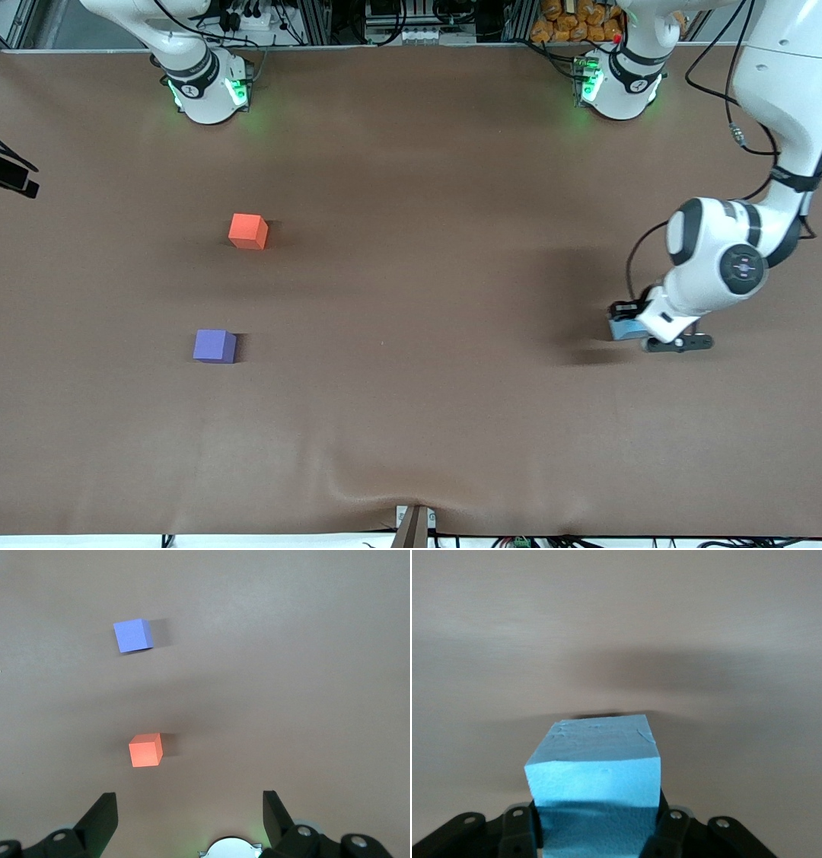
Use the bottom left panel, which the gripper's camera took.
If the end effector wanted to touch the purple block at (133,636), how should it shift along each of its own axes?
left 13.5 centimeters / up 16.0 centimeters / forward 36.7 centimeters
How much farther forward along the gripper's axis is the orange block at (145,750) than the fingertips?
40.8 centimeters
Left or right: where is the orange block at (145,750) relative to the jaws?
left
